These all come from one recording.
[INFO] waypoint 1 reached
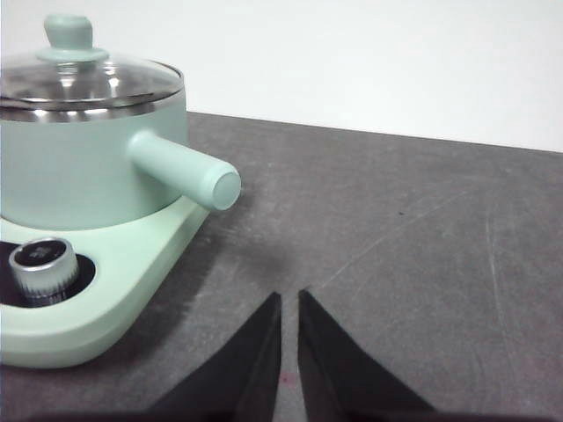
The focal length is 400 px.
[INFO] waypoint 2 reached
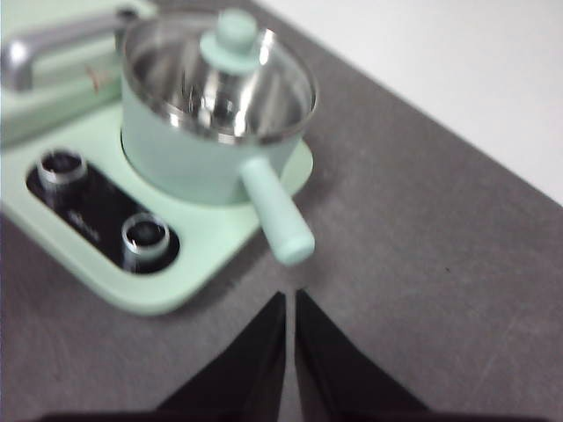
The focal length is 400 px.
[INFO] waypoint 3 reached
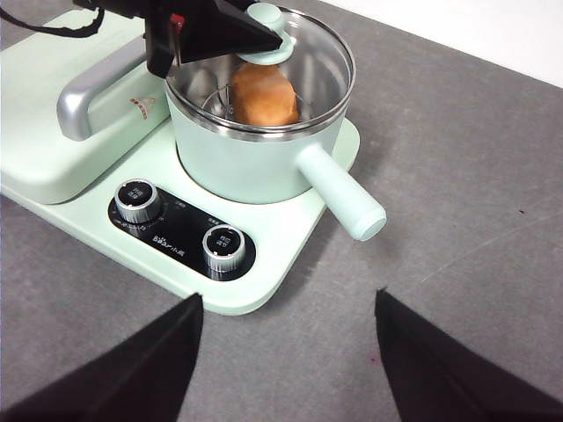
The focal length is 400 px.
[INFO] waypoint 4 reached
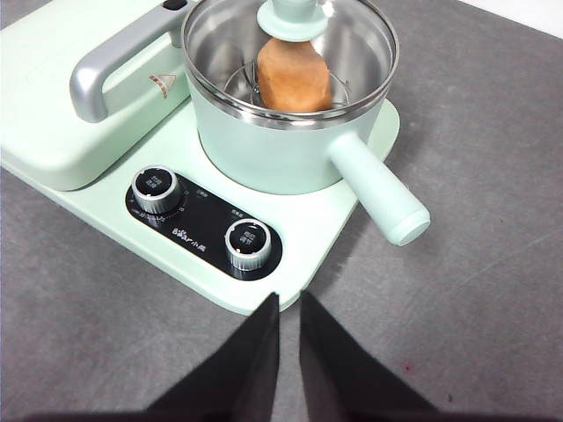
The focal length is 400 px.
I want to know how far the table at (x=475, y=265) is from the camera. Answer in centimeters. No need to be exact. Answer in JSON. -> {"value_cm": 37}
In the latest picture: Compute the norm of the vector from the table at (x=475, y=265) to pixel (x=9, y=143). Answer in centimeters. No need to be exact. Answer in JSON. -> {"value_cm": 40}
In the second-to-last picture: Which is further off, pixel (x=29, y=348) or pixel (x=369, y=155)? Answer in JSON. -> {"value": "pixel (x=369, y=155)"}
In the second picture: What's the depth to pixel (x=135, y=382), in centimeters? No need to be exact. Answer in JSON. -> {"value_cm": 30}
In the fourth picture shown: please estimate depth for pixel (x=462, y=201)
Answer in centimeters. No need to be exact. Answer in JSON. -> {"value_cm": 41}
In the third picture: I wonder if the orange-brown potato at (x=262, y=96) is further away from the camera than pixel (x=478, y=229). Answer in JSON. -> {"value": false}
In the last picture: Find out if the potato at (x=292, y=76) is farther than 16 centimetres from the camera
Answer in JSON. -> {"value": true}
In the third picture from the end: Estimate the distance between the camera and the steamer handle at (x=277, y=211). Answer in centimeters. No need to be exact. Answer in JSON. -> {"value_cm": 29}
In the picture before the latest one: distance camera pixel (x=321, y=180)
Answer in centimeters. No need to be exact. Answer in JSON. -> {"value_cm": 31}
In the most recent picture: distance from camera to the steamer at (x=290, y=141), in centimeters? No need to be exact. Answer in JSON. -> {"value_cm": 27}
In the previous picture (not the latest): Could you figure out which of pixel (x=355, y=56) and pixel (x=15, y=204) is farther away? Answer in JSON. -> {"value": "pixel (x=355, y=56)"}
